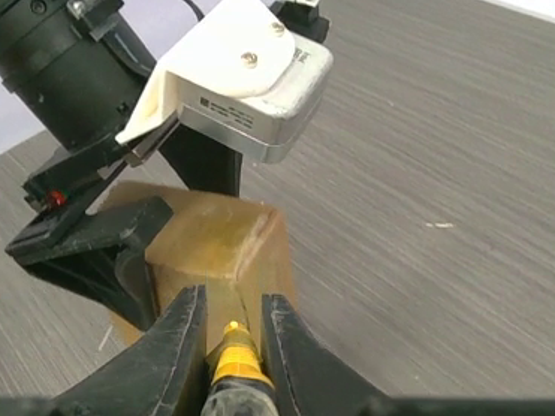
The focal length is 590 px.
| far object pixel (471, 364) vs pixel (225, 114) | Pixel (471, 364) |
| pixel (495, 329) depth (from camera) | 429 millimeters |
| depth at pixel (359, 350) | 429 millimeters |
